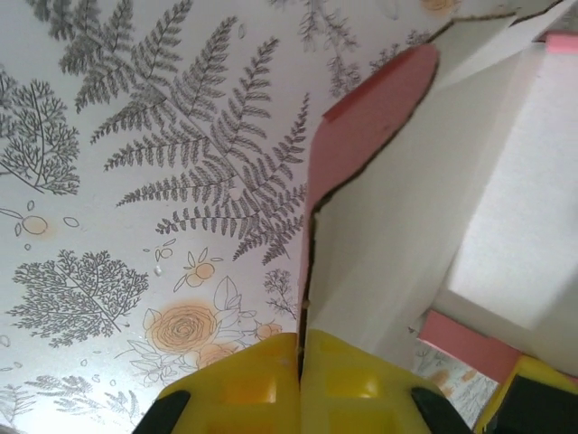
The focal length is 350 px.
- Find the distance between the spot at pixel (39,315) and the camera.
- ~0.173m
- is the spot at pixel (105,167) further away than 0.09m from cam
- yes
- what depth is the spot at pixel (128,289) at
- ~0.185m
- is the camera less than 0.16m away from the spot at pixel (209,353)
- no
